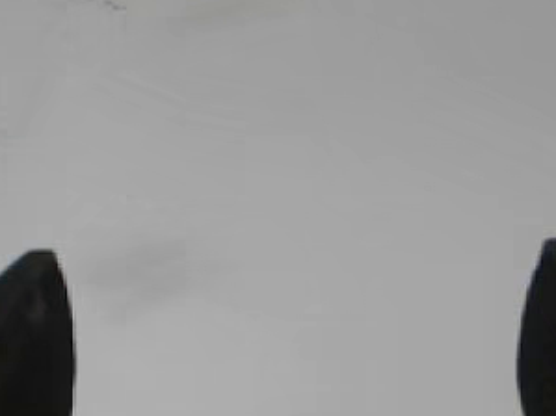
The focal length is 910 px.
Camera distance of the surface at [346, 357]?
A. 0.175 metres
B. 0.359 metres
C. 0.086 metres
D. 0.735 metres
B
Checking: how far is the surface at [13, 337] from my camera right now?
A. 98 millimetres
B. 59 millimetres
A
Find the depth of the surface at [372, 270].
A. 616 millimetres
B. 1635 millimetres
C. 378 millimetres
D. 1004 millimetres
C
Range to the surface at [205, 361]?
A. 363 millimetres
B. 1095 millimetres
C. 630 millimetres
A
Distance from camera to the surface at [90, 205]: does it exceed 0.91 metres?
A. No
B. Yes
A
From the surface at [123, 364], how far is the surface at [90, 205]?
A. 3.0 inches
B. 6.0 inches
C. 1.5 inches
A
